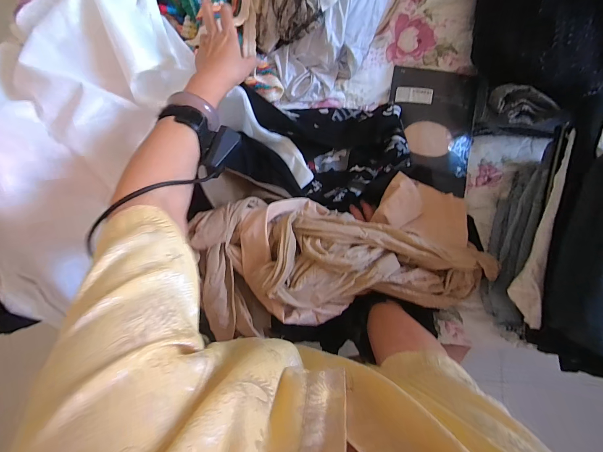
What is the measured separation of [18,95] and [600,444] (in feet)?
6.503

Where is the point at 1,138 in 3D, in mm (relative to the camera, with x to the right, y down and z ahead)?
(-382, -111, 379)

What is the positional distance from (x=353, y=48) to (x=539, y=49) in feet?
1.015

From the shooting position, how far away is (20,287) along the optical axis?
0.499 metres

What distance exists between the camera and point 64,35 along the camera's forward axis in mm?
461

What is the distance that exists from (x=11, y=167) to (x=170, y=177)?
9.17 inches

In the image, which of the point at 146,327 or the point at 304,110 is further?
the point at 304,110

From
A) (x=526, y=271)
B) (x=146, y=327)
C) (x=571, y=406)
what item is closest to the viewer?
(x=146, y=327)

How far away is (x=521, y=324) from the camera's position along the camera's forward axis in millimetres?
479

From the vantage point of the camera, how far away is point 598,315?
34.8cm

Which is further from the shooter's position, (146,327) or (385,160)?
(385,160)

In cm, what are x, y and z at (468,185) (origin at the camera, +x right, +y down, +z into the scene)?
(32.3, -7.8, 57.5)

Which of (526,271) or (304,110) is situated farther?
(304,110)

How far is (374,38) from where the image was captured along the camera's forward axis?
616 mm

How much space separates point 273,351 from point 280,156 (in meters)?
0.371

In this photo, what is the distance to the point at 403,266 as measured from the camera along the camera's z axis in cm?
48.3

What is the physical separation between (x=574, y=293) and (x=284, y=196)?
420 millimetres

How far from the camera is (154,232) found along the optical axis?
0.276m

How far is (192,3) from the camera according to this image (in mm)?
550

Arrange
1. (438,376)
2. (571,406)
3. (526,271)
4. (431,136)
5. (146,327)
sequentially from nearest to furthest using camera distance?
(146,327) < (438,376) < (526,271) < (431,136) < (571,406)

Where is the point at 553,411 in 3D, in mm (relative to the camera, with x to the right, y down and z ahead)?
(1039, 766, 1227)

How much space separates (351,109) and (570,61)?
0.359 metres

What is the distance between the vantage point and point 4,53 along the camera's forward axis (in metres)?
0.464
